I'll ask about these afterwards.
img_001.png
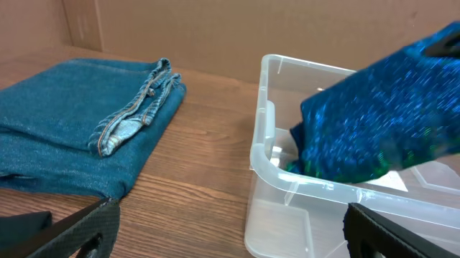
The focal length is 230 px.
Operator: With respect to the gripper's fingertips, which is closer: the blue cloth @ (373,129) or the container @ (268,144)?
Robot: the container
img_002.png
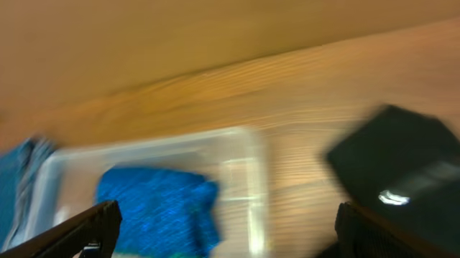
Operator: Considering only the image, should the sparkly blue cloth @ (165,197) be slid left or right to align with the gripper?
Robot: right
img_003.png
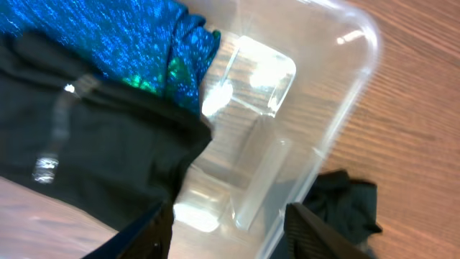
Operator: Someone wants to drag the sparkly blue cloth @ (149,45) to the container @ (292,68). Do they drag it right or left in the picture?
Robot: right
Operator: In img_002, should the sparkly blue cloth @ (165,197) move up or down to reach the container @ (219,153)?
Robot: up
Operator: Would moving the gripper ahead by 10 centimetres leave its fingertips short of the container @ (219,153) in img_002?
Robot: yep
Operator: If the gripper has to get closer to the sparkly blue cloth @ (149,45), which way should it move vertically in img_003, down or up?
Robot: up
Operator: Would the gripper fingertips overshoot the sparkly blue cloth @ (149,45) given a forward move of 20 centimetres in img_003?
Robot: yep
